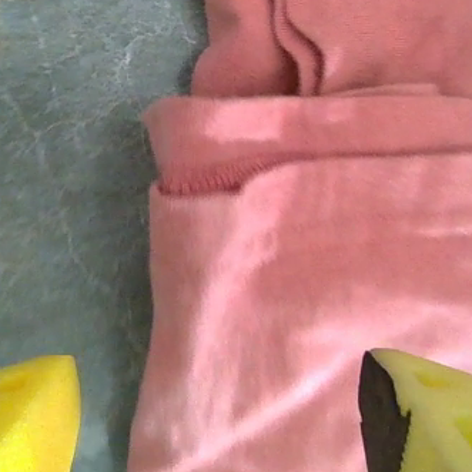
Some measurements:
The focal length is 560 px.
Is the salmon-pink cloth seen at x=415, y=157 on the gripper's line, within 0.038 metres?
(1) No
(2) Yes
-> (1)
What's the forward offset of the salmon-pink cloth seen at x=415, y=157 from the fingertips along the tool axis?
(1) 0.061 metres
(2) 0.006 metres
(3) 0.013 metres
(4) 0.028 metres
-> (1)
